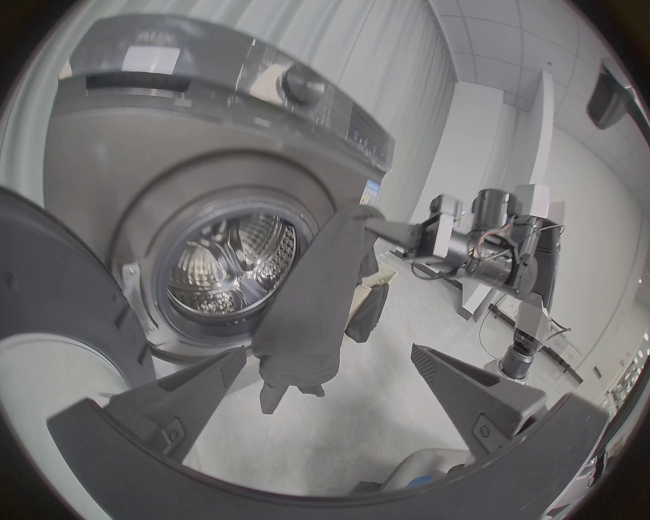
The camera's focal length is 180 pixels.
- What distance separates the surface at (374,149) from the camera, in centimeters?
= 32.8
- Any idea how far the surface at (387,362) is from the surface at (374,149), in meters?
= 0.936
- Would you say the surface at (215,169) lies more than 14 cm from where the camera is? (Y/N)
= Y
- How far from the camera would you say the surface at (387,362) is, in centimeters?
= 80.8
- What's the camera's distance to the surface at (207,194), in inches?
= 7.6
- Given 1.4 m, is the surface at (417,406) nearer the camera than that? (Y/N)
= Y
